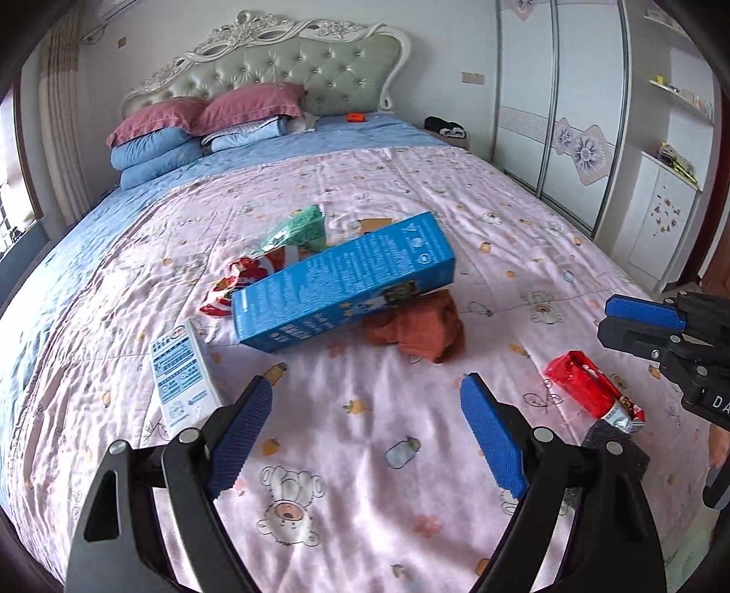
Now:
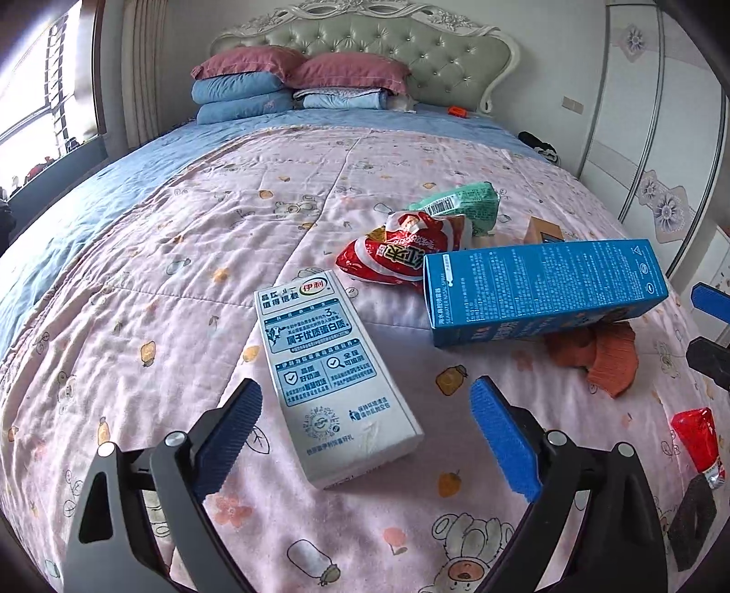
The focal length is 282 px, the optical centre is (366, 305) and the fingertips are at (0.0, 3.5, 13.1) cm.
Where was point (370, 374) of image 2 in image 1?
[199, 378]
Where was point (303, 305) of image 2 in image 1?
[171, 346]
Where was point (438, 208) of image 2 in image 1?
[275, 242]
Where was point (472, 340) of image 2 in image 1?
[285, 342]
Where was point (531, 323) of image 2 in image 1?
[307, 322]
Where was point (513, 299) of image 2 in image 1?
[284, 309]
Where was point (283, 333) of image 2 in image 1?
[161, 365]
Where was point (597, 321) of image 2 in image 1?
[387, 302]
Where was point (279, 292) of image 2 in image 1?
[160, 340]
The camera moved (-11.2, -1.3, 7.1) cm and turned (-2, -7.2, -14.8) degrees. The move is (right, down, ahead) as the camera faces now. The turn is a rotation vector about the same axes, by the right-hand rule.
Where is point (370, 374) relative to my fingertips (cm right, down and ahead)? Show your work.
In image 1: (199, 378)
Lens distortion: too large to triangulate
Depth by eye ≈ 12.2 cm
Right of the camera = (x − centre x) × depth / focal length = (370 − 366) × 12.2 / 282 = 0.2 cm
Down from the camera = (y − centre y) × depth / focal length = (374 − 305) × 12.2 / 282 = 3.0 cm
From the fingertips = (right, down, depth) − fingertips = (0.2, 3.0, 12.2) − (0.0, 3.5, 13.1) = (0.2, -0.5, -0.9) cm
Between the fingers? yes
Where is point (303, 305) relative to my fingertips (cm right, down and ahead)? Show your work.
In image 1: (171, 346)
Lens distortion: too large to triangulate
Depth by eye ≈ 14.9 cm
Right of the camera = (x − centre x) × depth / focal length = (303 − 366) × 14.9 / 282 = -3.3 cm
Down from the camera = (y − centre y) × depth / focal length = (305 − 305) × 14.9 / 282 = 0.0 cm
From the fingertips = (right, down, depth) − fingertips = (-3.3, 0.0, 14.9) − (0.0, 3.5, 13.1) = (-3.3, -3.5, 1.8) cm
Between the fingers? no
